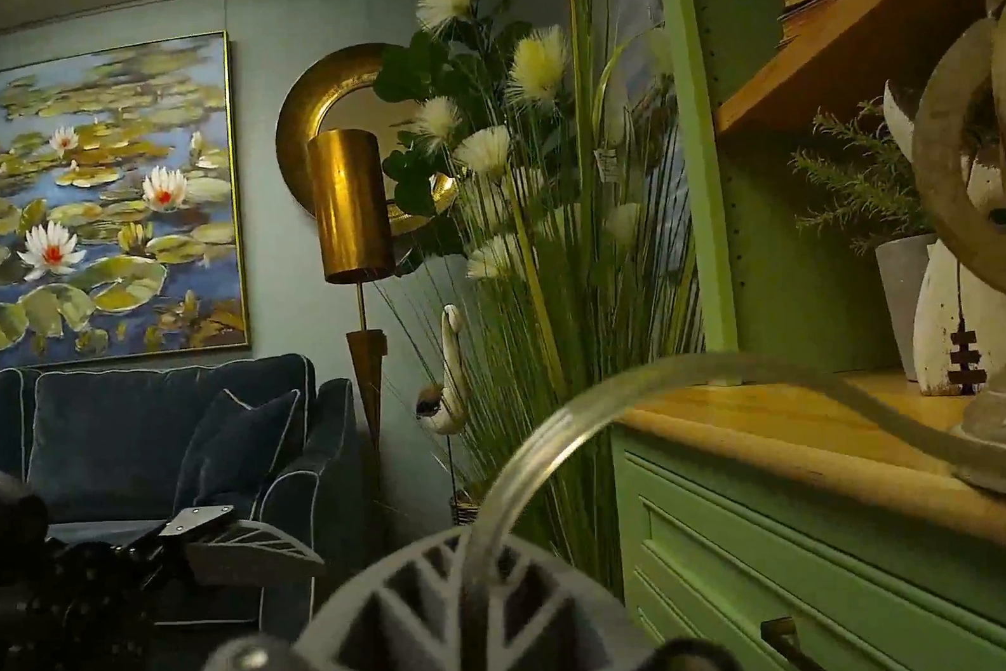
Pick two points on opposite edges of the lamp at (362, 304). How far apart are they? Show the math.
Physical size ≈ 86.9 cm
Endpoints: (339, 129), (379, 424)
Size in pixels = √((379 − 339)² + (424 − 129)²) = 298 px
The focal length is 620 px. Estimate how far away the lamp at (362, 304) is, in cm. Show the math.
Distance = focal length × physical size / size in pixels = 620 × 86.9 / 298 = 180.8 cm
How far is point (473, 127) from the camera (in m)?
1.632
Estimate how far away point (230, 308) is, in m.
2.235
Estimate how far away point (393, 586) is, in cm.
9.8
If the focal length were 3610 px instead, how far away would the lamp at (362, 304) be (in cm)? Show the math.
Distance = focal length × physical size / size in pixels = 3610 × 86.9 / 298 = 1052.7 cm
